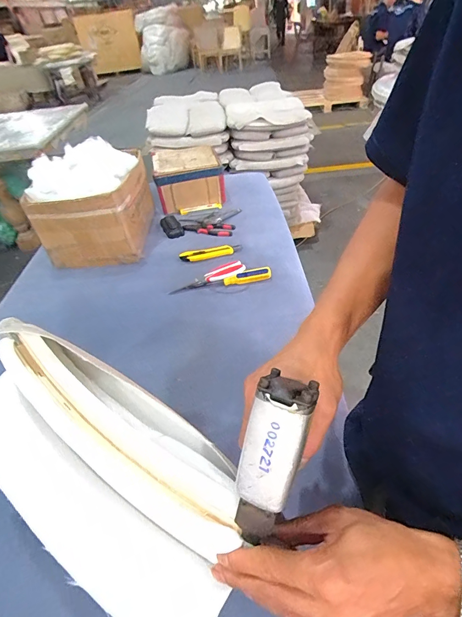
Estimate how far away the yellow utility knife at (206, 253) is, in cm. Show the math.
Edges: (179, 258), (240, 248)
Actual span across the line of sight ≈ 16.4 cm
Apparent span = √((240 - 179)² + (258 - 248)²) = 62 px
Focal length ≈ 340 px
Depth = focal length × actual span / apparent span = 340 × 16.4 / 62 = 89.9 cm
